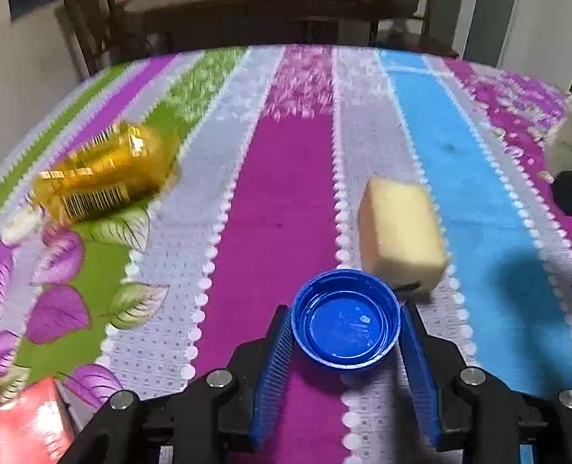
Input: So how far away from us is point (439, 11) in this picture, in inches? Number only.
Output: 61.8
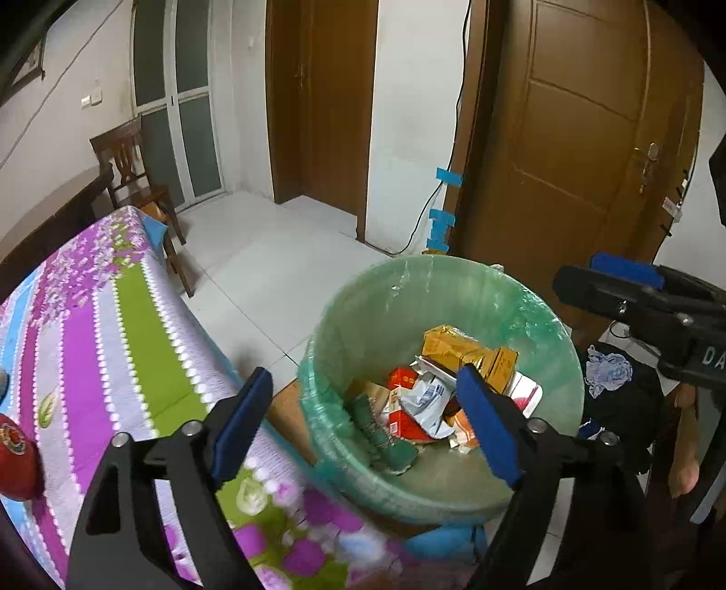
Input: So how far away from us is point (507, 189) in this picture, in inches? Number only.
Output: 42.0
